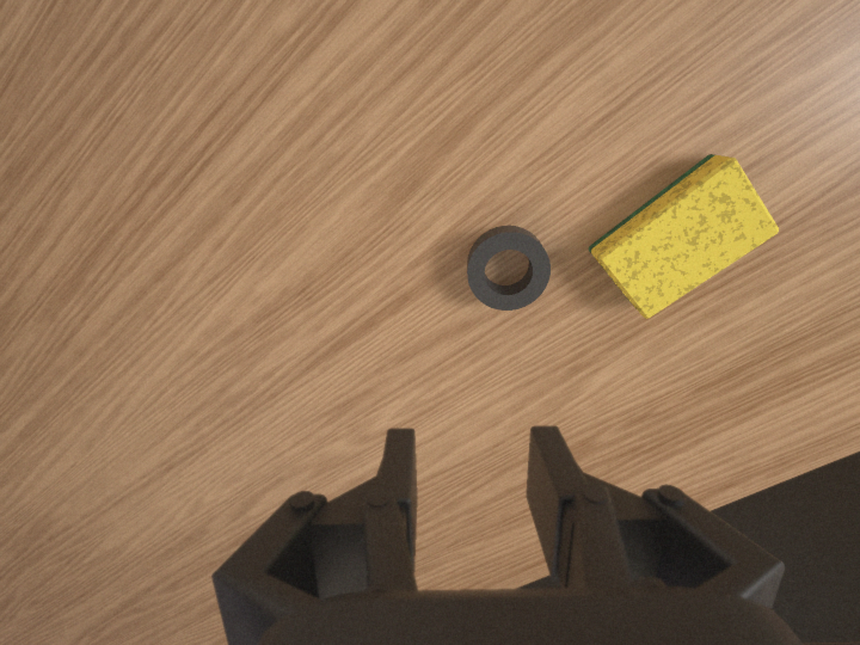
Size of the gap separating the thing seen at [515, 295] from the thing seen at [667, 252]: 2.9 cm
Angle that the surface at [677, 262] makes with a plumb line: 90°
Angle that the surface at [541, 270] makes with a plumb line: 90°
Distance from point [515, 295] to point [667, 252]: 9.6 cm
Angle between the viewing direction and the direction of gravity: 26°
